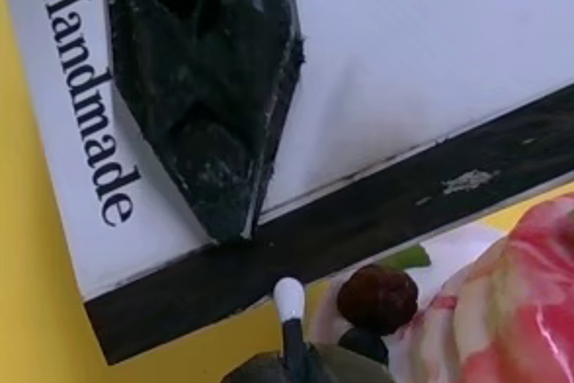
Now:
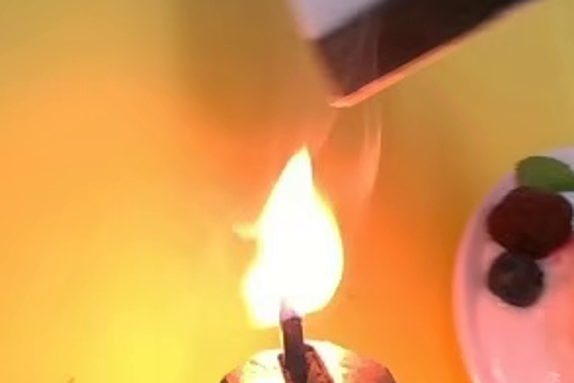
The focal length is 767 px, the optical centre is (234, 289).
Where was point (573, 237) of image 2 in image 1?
[416, 315]
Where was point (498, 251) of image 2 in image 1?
[346, 326]
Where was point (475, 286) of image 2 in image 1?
hidden
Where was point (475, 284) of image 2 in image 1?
hidden
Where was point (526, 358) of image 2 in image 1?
out of view
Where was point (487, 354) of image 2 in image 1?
out of view
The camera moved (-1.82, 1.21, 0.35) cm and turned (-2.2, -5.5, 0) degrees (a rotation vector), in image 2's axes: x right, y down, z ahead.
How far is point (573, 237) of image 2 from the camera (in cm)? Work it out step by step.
Match in image 1: (416, 315)
Lens distortion: small
Without the rotation = (416, 315) rotated by (2.2, 5.5, 0) degrees = (496, 286)
Disparity in x = 496 - 573 = -77 px
Pixels from centre = 496 - 234 = 262 px
Depth = (focal length · move right - pixels from centre · move ahead) / disparity = (767 · (-1.82) - 262 · 0.35) / (-77) = (-1395.94 - 91.7) / (-77) = -1487.64 / (-77) = 19.3 cm
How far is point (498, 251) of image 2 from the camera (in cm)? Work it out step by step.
Match in image 1: (346, 326)
Lens distortion: small
Without the rotation = (346, 326) rotated by (2.2, 5.5, 0) degrees = (422, 297)
Disparity in x = 422 - 498 = -76 px
Pixels from centre = 422 - 234 = 188 px
Depth = (focal length · move right - pixels from centre · move ahead) / disparity = (767 · (-1.82) - 188 · 0.35) / (-76) = (-1395.94 - 65.8) / (-76) = -1461.74 / (-76) = 19.2 cm
